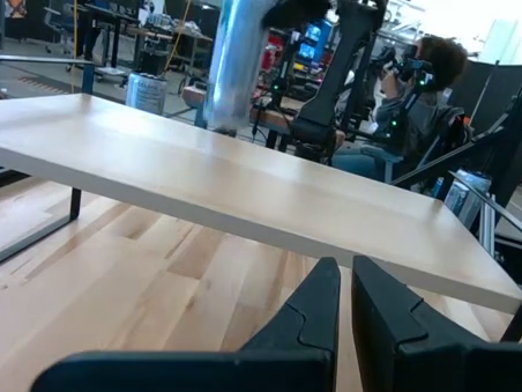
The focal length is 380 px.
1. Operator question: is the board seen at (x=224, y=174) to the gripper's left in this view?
yes
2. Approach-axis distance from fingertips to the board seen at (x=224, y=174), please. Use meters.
0.185 meters along the approach axis.
